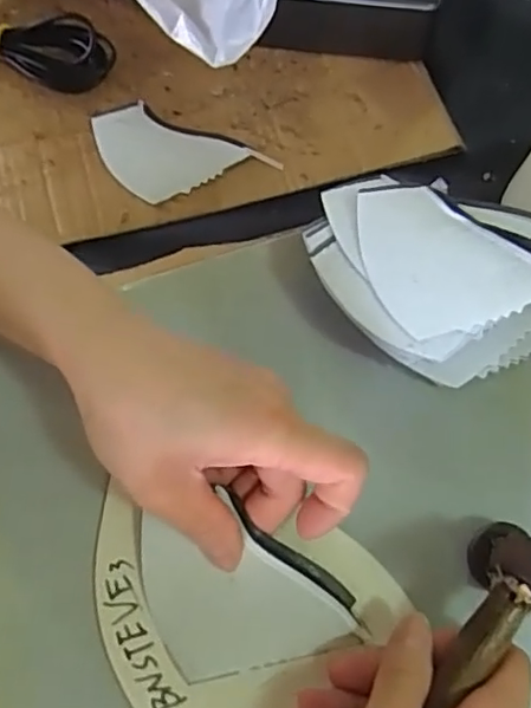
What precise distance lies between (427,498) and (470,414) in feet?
0.155

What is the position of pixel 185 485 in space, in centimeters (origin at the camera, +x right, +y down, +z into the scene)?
(-3.1, 5.1, 27.0)

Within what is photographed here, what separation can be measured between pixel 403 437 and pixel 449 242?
0.096 m

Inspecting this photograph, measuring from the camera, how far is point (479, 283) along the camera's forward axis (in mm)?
303

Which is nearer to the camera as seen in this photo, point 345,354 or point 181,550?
point 181,550

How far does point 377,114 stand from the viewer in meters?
0.448

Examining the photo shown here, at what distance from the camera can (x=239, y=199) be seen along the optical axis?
0.427m

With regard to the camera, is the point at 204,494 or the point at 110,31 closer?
the point at 204,494

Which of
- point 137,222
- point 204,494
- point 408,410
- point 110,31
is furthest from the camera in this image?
point 110,31

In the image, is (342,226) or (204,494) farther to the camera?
(342,226)

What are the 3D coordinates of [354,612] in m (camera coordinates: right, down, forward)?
(0.039, 0.112, 0.302)

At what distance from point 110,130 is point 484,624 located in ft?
1.168

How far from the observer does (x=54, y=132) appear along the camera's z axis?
0.447 metres

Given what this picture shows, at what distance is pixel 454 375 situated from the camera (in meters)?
0.328

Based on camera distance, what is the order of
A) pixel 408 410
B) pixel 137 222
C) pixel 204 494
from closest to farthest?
pixel 204 494
pixel 408 410
pixel 137 222

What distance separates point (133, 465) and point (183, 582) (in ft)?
0.236

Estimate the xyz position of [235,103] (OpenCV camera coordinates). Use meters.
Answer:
(-0.019, -0.169, 0.456)

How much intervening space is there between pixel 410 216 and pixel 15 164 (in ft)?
0.841

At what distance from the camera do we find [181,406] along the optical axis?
0.257 metres

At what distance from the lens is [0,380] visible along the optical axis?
1.113ft

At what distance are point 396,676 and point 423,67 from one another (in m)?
0.381

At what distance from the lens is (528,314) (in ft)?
1.065

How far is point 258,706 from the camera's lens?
0.289m
